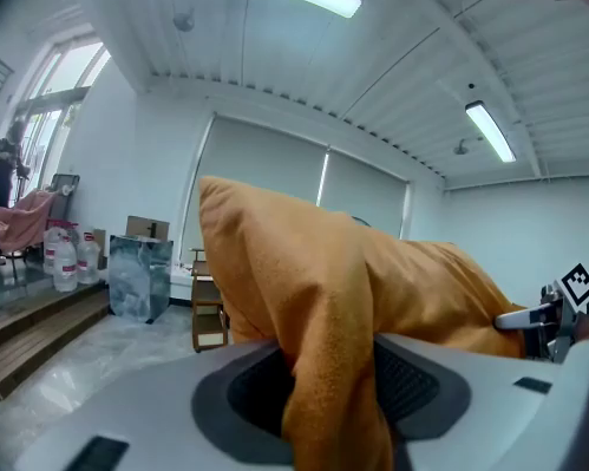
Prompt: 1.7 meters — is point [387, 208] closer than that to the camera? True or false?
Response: False

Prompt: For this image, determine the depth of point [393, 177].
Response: 2.96 meters

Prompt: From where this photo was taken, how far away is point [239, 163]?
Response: 2.39 meters

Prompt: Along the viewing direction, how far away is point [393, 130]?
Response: 2.21 meters

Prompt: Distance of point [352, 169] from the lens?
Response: 2.76 meters

